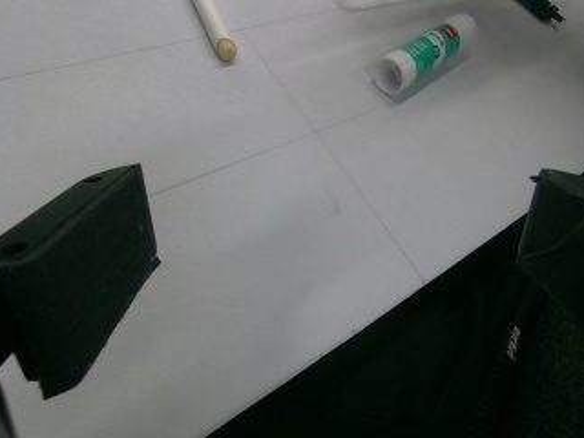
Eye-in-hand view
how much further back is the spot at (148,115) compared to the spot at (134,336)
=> 5.1cm
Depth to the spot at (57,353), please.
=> 6.6cm
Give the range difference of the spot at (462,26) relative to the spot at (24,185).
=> 9.5cm
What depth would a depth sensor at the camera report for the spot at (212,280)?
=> 18.4cm
